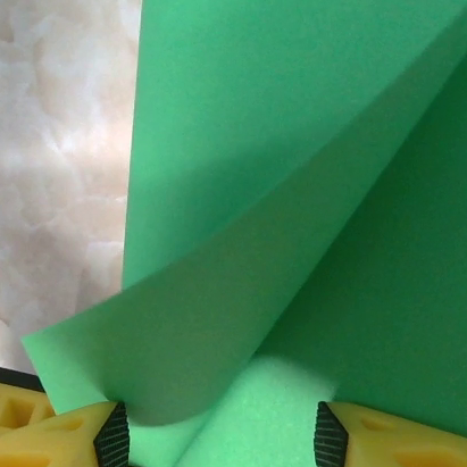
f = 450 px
Can you confirm the bright green paper sheet at <433, 315> lies to the right of the end effector? -> yes
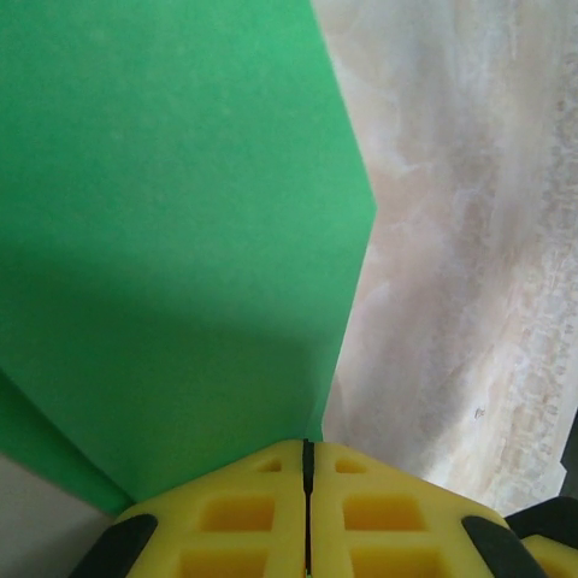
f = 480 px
Can you confirm the green paper at <151, 207> lies to the right of the end effector? -> no
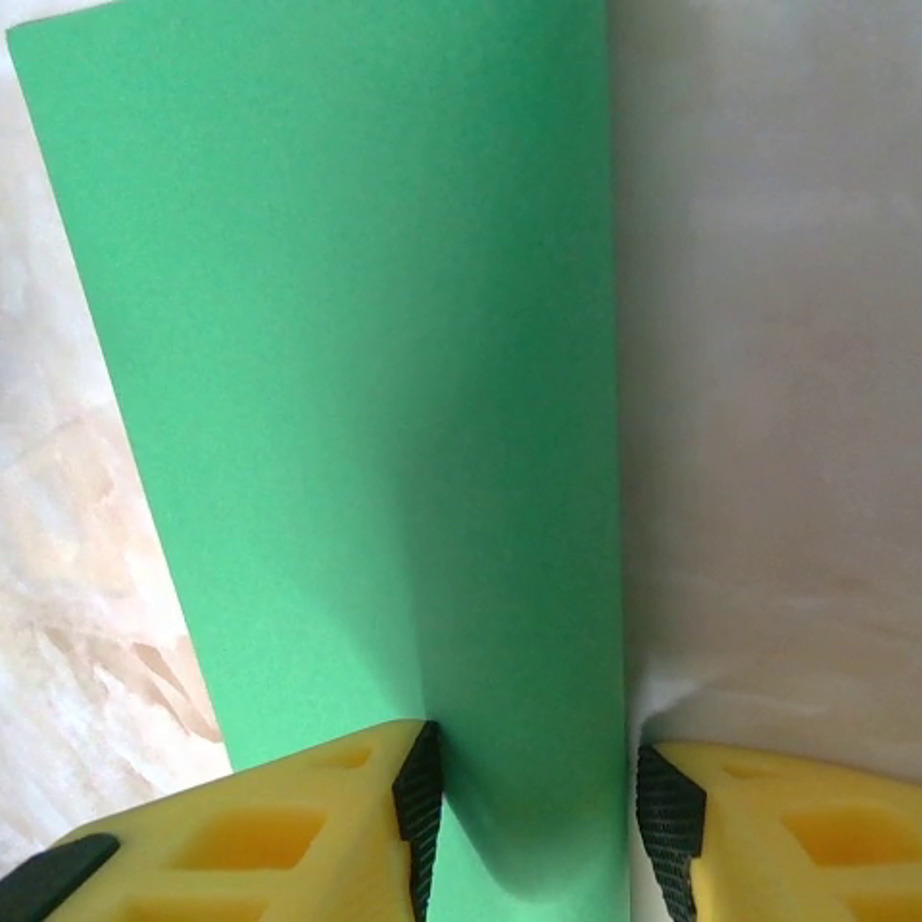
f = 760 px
Can you confirm the green sheet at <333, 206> lies to the right of the end effector? -> no
